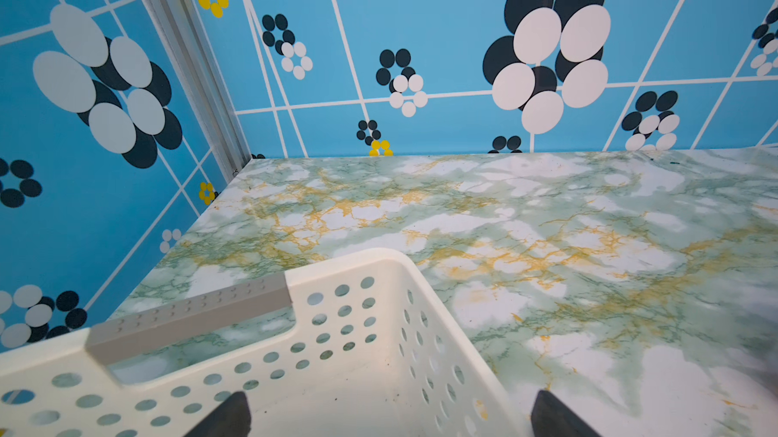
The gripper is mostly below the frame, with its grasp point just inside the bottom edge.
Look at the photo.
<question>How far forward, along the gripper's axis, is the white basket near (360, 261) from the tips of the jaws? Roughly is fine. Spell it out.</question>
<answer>eight centimetres</answer>
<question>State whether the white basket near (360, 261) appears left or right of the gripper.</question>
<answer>left</answer>
